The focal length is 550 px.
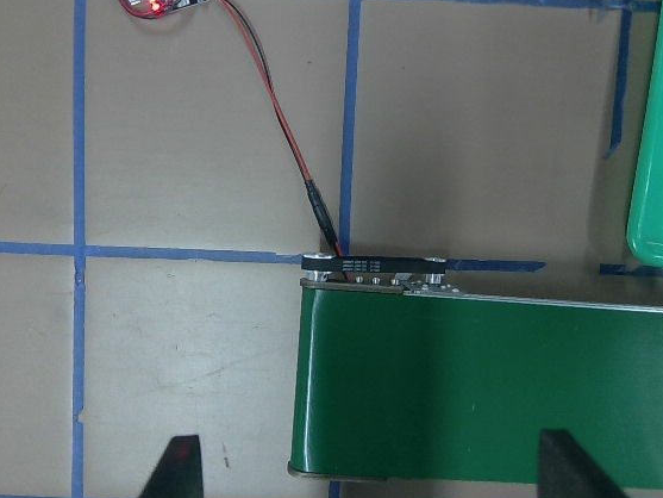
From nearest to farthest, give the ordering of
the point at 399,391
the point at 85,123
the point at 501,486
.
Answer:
the point at 399,391
the point at 85,123
the point at 501,486

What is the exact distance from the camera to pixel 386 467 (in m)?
0.446

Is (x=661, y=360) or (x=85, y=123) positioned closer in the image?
(x=661, y=360)

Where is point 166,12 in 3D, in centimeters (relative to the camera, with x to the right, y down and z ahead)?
(-14.4, -20.5, 47.6)

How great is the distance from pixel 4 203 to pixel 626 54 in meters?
0.574

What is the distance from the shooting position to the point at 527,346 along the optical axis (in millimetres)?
445

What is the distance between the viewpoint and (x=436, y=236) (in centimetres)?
50.6

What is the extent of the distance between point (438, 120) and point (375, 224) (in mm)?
109

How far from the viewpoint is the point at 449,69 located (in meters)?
0.494

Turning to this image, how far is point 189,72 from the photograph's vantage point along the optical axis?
0.484m

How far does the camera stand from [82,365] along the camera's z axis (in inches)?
19.80

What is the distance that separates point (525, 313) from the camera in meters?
0.443

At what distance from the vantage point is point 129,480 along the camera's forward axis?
51.4cm

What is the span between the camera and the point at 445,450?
1.472ft

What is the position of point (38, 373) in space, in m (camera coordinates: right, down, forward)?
(-0.269, 0.114, 0.502)

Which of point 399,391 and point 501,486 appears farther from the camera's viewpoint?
point 501,486

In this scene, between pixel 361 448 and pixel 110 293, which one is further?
pixel 110 293

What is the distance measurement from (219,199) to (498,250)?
25.8 centimetres

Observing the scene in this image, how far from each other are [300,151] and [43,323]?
0.922ft

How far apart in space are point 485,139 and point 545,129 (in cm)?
5.6

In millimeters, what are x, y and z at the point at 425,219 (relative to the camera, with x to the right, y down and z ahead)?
(86, -27, 504)

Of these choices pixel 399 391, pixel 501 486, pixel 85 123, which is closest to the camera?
pixel 399 391

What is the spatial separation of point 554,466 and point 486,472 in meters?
0.348
